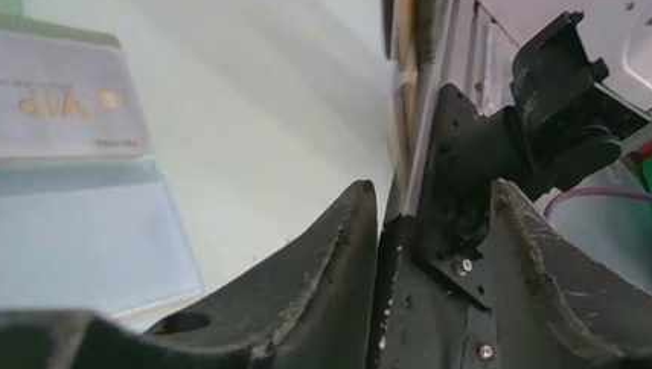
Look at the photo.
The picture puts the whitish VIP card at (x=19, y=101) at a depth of 273 millimetres.
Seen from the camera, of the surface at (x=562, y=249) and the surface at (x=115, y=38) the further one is the surface at (x=115, y=38).
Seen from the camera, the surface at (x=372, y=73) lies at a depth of 484 millimetres.
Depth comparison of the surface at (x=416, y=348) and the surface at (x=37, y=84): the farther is the surface at (x=416, y=348).
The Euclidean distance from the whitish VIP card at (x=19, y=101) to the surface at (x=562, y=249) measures 237 millimetres.
